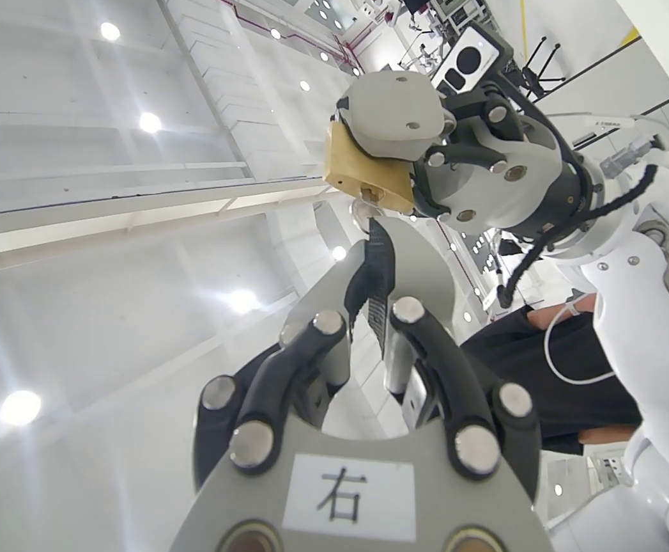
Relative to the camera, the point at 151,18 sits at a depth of 3.9 m.
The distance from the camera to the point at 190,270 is 3.2 m.
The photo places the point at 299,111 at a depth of 5.2 m.
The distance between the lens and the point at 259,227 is 3.9 m.
